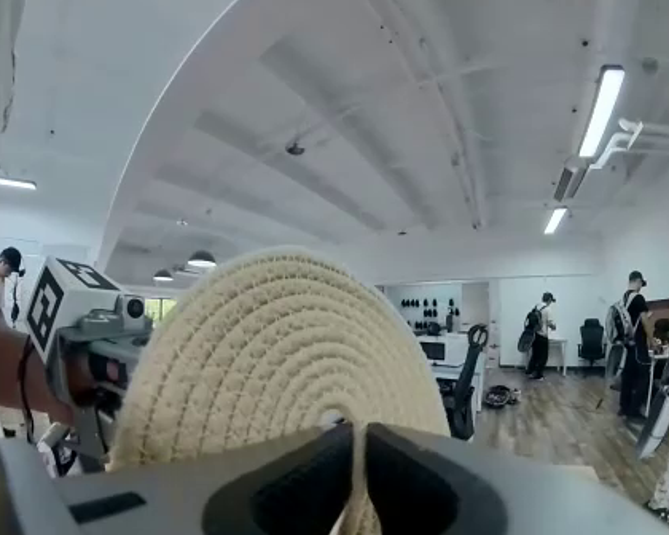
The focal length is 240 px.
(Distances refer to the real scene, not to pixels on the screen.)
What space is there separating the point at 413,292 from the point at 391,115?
4191 millimetres

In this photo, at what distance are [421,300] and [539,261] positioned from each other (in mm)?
2914

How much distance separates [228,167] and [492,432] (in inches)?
204.55

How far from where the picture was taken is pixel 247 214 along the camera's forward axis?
17.042ft

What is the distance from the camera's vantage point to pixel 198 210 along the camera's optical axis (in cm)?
494.2

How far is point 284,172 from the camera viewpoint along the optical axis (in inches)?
157.79

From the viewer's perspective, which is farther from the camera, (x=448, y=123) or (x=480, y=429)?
(x=448, y=123)

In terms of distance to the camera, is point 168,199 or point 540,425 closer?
point 540,425

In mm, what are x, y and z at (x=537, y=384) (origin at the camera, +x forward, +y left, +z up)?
(3006, -3530, -1930)

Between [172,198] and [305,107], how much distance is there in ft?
10.855

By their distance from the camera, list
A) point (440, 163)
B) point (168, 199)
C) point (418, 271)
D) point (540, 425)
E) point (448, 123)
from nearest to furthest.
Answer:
point (540, 425)
point (448, 123)
point (440, 163)
point (168, 199)
point (418, 271)

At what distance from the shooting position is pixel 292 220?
589.6 cm

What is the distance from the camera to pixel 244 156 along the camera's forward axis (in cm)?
363.7

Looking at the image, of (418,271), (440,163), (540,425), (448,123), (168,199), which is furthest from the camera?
(418,271)

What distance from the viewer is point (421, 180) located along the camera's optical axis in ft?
13.494

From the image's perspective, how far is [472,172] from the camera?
10.753 feet

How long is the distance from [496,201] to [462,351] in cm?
360.4

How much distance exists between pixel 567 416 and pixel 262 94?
16.884 feet

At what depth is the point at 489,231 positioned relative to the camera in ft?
16.526

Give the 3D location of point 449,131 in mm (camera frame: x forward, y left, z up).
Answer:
(2586, -1336, 1689)

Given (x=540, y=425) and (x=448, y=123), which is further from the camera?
(x=448, y=123)

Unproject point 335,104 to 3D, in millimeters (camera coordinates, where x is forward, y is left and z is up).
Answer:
(2686, 23, 1958)

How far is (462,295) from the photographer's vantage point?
521.1 centimetres
